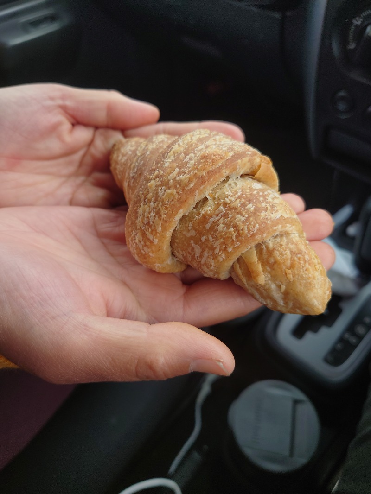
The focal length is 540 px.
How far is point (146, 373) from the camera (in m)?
0.349
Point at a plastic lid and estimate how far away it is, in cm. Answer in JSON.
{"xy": [274, 425], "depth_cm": 48.0}
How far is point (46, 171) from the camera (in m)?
0.536
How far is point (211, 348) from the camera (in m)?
0.353
